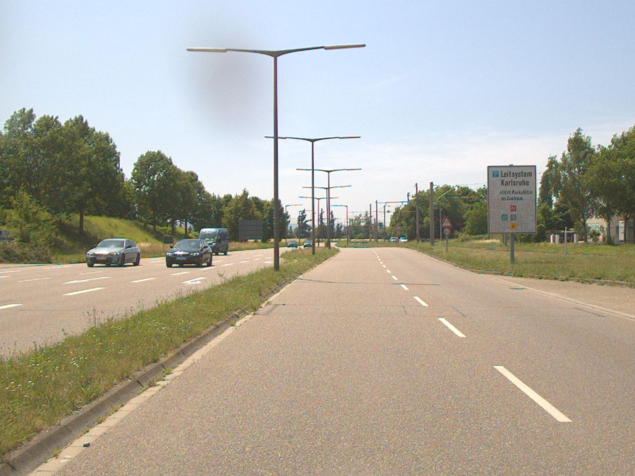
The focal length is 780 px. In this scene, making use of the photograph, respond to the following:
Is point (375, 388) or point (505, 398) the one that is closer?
point (505, 398)

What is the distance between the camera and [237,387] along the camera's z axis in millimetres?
8197

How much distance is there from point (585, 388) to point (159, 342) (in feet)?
17.6

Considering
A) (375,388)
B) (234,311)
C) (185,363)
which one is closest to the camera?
(375,388)

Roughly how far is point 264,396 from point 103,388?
4.91 feet

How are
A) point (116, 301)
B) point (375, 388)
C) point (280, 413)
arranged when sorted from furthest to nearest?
point (116, 301) → point (375, 388) → point (280, 413)

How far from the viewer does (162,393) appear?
7827mm

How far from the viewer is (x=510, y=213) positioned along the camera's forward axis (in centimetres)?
3778

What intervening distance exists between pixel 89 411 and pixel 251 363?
327 cm

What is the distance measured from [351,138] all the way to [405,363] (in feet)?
166

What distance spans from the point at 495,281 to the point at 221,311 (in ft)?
58.9

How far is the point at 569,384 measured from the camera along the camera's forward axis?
8.29m

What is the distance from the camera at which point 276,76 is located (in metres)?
31.8

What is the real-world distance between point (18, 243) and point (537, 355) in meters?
46.7

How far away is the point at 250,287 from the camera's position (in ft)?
68.2

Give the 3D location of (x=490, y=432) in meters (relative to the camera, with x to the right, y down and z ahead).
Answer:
(1.39, 1.48, 6.14)

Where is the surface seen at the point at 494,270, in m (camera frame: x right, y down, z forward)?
(7.92, 1.40, 34.29)

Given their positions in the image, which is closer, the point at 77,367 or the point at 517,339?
the point at 77,367

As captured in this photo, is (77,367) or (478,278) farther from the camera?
(478,278)

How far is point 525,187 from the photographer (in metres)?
37.8

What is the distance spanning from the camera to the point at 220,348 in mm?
11083

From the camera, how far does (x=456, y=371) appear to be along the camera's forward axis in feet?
29.6

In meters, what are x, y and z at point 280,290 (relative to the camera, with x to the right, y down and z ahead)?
(-1.10, 1.48, 23.13)
